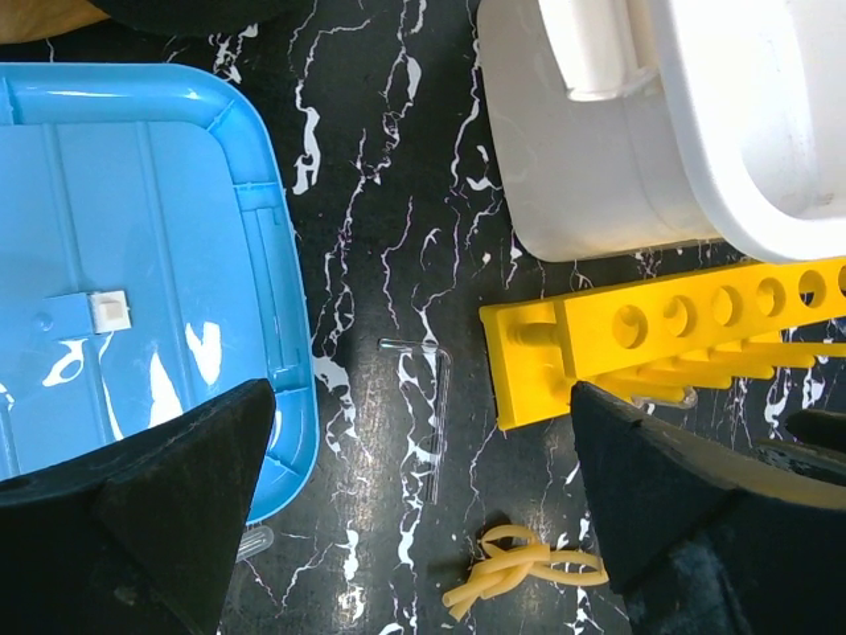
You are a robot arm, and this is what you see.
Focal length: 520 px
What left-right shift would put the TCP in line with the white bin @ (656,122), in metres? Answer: right by 0.09m
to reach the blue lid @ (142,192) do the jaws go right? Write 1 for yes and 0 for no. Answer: 0
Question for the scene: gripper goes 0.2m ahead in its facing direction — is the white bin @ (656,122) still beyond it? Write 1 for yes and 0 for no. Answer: 0
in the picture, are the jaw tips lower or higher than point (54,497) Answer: higher
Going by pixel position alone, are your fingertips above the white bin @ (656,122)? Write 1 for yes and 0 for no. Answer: 0
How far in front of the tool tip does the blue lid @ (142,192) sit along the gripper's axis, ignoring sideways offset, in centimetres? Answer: 14cm
